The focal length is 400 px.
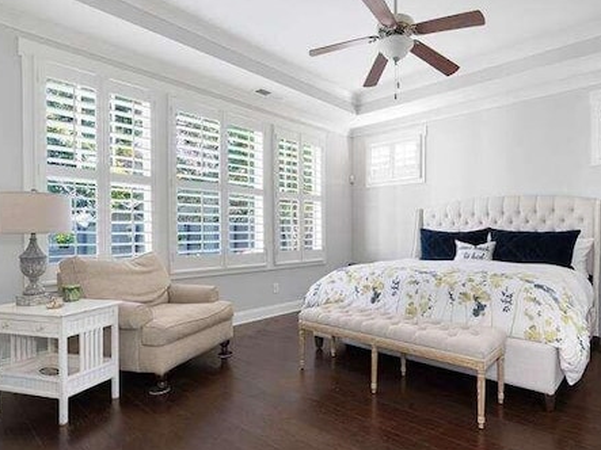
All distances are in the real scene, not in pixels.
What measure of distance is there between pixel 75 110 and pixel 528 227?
15.5ft

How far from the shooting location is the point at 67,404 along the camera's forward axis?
2619mm

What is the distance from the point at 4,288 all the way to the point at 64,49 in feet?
6.74

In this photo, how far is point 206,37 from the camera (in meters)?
4.15

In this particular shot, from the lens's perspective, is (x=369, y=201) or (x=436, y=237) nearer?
(x=436, y=237)

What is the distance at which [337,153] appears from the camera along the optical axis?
253 inches

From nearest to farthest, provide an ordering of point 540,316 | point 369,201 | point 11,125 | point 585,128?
point 540,316
point 11,125
point 585,128
point 369,201

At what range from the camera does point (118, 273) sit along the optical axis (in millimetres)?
3551

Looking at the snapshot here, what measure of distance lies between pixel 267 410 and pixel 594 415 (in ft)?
6.75

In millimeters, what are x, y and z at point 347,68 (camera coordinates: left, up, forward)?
(-595, 1898, 4909)

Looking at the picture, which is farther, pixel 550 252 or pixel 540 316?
pixel 550 252

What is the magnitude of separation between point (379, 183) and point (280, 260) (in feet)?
6.63

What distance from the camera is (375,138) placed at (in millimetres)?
6314

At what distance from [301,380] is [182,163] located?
268 centimetres

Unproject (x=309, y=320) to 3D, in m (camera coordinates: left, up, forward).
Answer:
(-0.09, -0.79, 3.30)

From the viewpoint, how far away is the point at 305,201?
19.3 ft

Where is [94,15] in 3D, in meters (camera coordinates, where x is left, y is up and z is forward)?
(1.61, 1.66, 3.49)

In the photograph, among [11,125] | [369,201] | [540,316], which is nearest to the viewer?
[540,316]

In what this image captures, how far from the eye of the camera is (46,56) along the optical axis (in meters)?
3.67

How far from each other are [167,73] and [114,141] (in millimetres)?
955

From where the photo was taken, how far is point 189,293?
388 centimetres

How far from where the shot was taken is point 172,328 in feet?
10.1

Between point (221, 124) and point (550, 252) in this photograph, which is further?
point (221, 124)
